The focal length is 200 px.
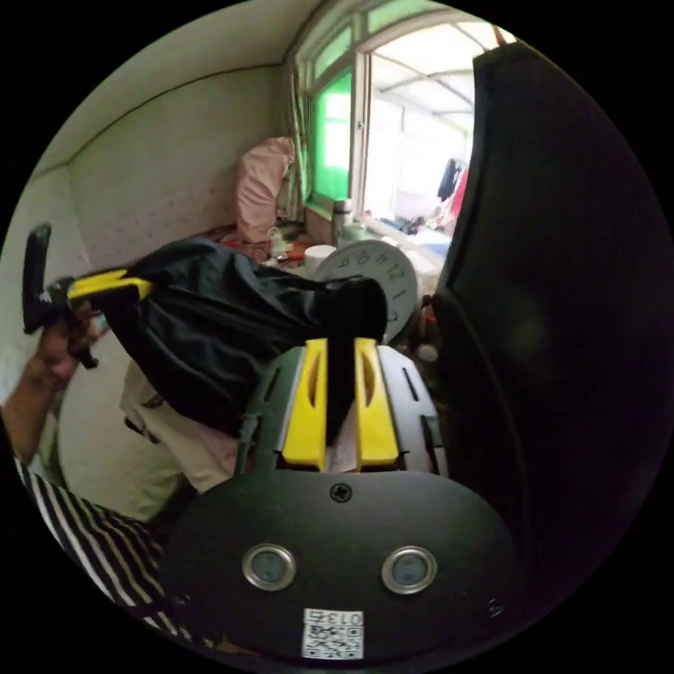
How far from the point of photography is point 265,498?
4.2 centimetres

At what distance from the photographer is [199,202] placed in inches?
81.62

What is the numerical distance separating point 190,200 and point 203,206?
0.245 metres

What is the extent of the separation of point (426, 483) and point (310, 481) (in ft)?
0.111

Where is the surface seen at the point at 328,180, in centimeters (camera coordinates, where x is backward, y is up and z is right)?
(-171.1, 177.1, -12.1)

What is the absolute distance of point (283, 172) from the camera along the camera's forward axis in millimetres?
1615

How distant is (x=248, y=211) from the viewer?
1.649 m

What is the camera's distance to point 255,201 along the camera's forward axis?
1609mm

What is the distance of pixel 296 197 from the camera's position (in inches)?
71.28

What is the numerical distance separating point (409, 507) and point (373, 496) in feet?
0.035

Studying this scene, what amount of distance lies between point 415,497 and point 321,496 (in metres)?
0.026

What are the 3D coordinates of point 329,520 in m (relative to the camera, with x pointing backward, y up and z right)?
(-0.039, -0.046, -0.003)

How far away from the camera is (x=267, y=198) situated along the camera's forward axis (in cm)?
163.6

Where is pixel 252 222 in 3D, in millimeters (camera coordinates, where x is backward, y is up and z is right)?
(-1727, 1260, -913)

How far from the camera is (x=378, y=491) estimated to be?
0.045 m

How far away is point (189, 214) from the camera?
2120 mm
